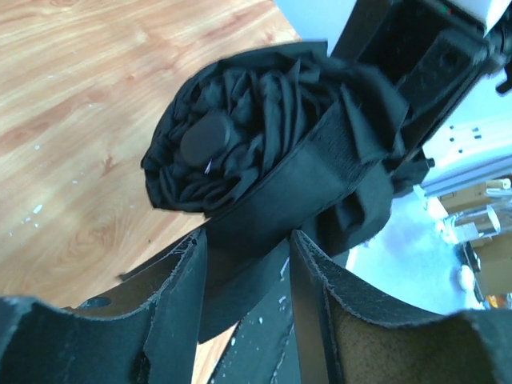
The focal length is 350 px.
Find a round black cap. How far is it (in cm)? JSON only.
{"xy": [203, 138], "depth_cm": 13.0}
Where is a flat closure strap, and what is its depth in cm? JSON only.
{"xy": [282, 192], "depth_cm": 13.2}
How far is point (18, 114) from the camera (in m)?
0.286
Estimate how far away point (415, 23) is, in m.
0.183
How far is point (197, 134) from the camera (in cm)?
13.1
